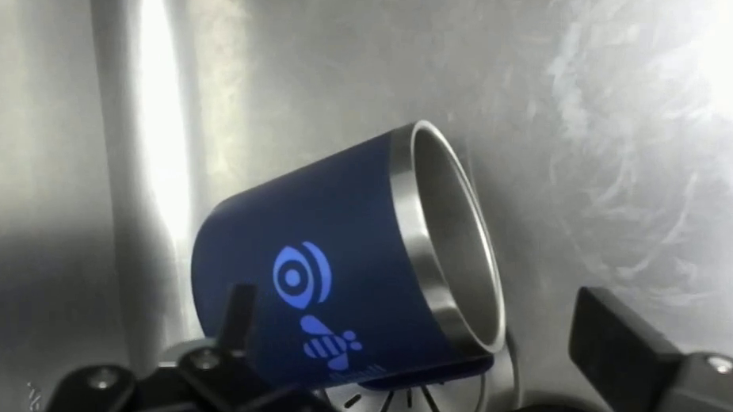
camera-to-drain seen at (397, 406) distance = 249 millimeters
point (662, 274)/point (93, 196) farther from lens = Point (93, 196)
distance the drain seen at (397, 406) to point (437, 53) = 148 millimeters
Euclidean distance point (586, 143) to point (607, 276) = 48 millimeters
